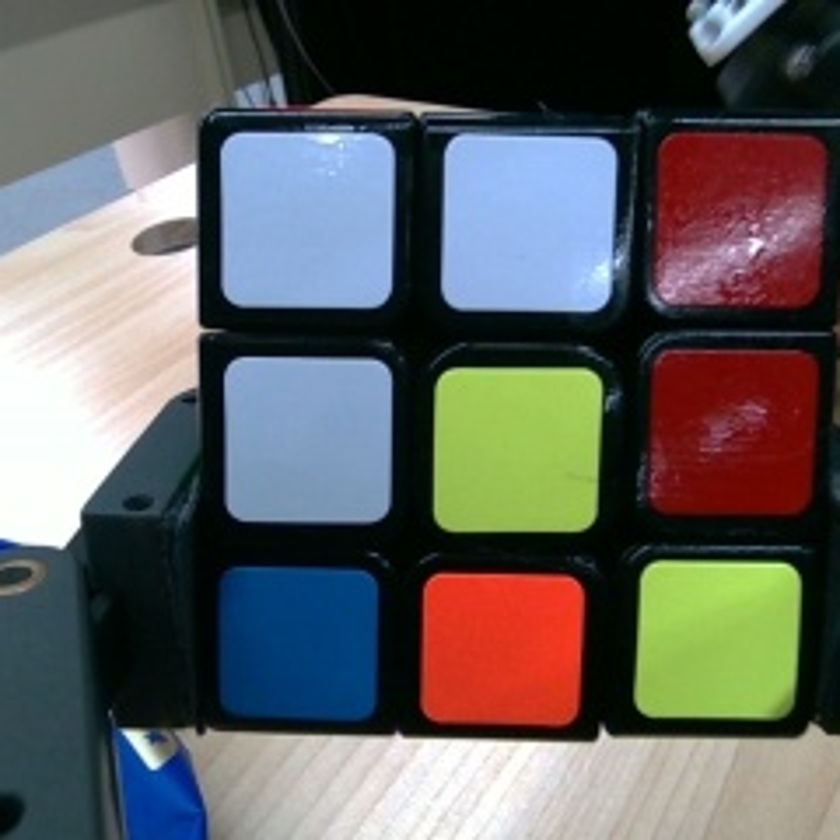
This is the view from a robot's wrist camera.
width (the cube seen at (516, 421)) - 6cm.
